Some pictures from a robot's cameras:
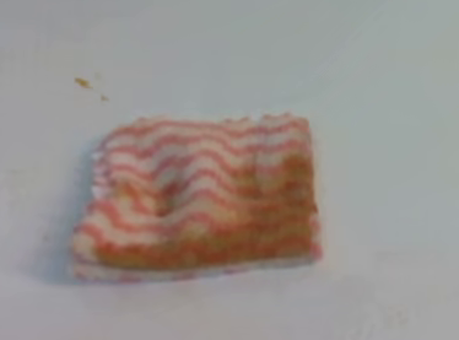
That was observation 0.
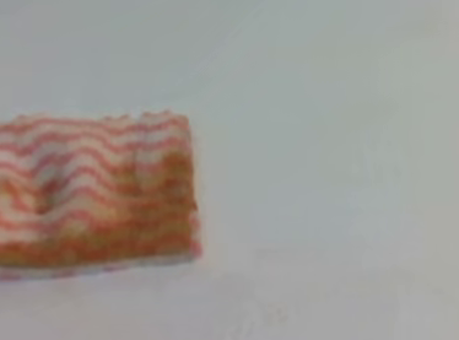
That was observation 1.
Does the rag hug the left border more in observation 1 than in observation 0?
Yes
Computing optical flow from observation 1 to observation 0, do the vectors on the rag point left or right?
Right
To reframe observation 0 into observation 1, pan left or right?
Right
